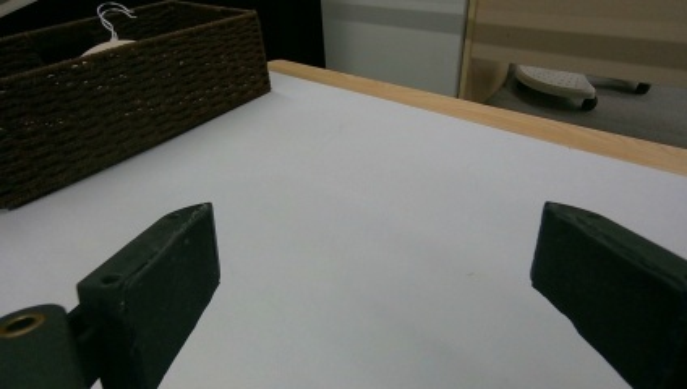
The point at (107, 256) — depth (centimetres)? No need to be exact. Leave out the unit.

31

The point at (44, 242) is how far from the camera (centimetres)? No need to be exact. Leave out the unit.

33

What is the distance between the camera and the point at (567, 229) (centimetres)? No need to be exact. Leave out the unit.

8

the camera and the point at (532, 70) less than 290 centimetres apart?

Yes

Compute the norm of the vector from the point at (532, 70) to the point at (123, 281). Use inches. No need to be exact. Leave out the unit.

80

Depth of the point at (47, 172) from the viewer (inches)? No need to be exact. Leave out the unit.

15

